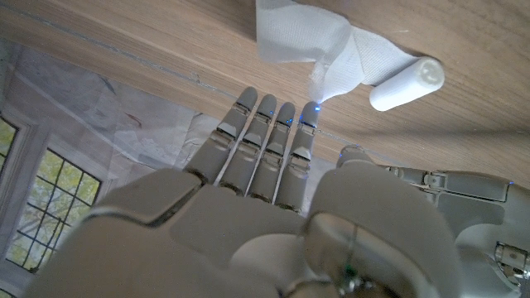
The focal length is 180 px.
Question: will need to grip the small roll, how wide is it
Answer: Around 0.9 inches.

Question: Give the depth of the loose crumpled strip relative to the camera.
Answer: Around 6.2 inches.

